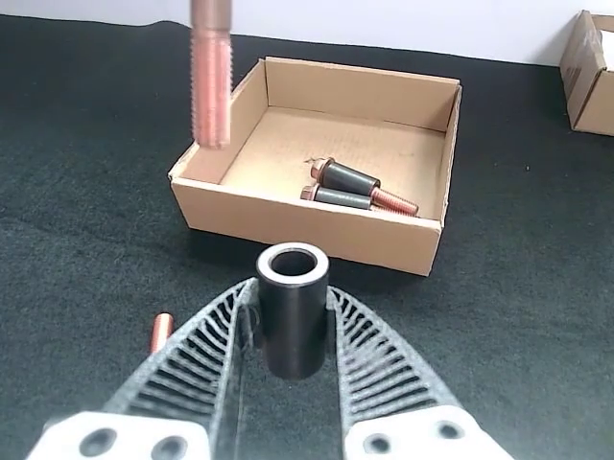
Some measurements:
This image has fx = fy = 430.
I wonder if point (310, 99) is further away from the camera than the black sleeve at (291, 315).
Yes.
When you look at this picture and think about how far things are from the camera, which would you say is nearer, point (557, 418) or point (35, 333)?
point (557, 418)
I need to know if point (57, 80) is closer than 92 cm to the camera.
Yes.
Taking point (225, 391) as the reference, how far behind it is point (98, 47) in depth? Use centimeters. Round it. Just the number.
36
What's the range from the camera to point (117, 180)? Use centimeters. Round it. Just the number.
30
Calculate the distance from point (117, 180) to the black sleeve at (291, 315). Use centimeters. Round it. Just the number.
24
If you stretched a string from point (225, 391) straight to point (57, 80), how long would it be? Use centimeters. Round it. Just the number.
41
